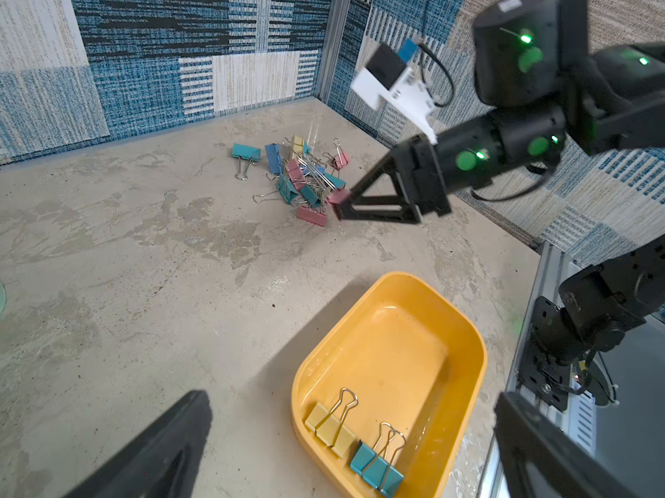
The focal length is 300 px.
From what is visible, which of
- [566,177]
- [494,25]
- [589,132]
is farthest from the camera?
[566,177]

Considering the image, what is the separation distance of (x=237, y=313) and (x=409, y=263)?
0.294 m

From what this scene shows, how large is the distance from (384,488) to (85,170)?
1.849ft

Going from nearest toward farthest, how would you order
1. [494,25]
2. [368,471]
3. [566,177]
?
[494,25] → [368,471] → [566,177]

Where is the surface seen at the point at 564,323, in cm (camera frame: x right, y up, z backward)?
(35.8, -10.7, -43.7)

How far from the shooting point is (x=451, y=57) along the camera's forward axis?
63.0 centimetres

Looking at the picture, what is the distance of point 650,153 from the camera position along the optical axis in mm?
495

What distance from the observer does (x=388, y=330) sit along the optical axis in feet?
1.404

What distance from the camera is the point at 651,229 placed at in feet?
1.780

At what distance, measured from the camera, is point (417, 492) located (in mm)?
282

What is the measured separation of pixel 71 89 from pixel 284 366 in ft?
1.610

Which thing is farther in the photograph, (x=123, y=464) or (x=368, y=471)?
(x=368, y=471)

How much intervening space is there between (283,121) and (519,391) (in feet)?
2.251

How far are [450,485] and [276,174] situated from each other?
0.513 metres

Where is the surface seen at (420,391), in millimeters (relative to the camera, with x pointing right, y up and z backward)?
(114, -170, -381)

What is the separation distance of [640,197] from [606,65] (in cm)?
50.3

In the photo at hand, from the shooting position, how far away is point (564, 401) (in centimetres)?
41.4

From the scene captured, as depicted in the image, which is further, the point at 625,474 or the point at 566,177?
the point at 566,177

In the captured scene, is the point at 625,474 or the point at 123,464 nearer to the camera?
the point at 123,464

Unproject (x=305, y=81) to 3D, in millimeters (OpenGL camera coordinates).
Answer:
(-73, 448, -839)

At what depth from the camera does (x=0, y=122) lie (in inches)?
16.89

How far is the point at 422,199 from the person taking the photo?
0.271 meters

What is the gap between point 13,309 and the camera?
0.339 m
